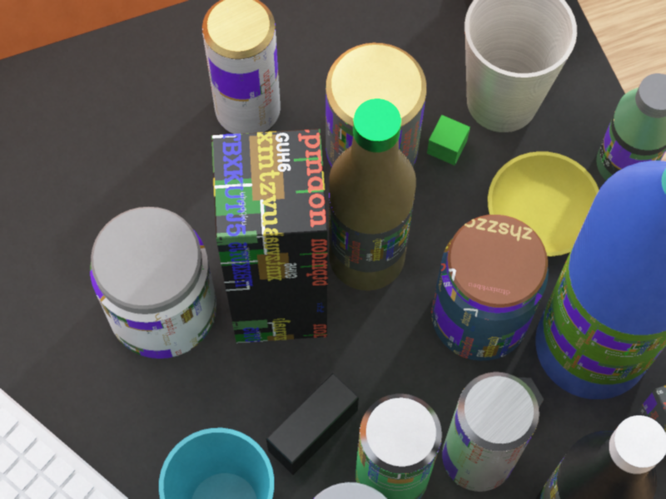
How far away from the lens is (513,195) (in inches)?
42.85

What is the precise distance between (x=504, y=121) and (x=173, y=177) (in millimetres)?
268

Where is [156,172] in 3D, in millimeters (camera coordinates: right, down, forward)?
(-142, -62, 1099)

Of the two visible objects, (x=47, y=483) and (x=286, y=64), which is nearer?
(x=47, y=483)

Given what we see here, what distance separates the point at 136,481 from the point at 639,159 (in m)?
0.45

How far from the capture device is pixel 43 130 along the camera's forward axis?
3.651 ft

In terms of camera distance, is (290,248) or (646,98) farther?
(646,98)

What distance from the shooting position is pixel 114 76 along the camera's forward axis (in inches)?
44.55

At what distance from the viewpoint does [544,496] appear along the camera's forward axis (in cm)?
94.1

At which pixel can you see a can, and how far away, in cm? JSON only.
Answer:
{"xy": [242, 65], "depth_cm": 99.9}

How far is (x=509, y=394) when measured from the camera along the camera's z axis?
35.20 inches

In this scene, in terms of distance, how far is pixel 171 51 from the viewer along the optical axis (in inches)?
44.92

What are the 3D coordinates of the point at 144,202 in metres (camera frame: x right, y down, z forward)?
(-0.150, -0.037, 1.090)

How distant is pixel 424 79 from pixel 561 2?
0.398 feet

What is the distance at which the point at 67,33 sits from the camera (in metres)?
1.41

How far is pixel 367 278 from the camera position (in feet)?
3.40

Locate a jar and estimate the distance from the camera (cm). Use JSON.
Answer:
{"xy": [153, 282], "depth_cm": 94.6}

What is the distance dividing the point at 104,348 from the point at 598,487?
401 mm
